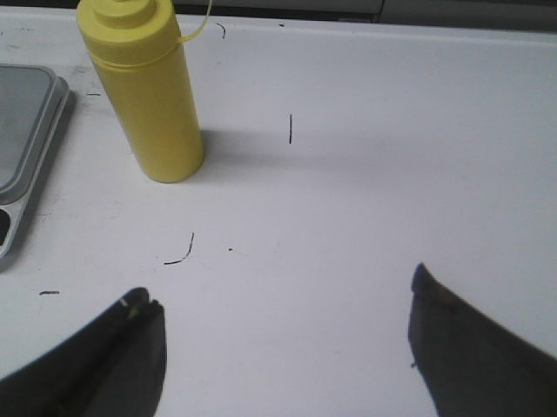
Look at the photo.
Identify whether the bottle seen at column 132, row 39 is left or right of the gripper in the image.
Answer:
That's left.
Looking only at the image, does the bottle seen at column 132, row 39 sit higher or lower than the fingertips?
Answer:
The bottle seen at column 132, row 39 is higher in the image.
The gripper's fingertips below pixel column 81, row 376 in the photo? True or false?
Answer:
False.
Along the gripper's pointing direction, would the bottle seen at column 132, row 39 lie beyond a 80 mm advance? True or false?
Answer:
true
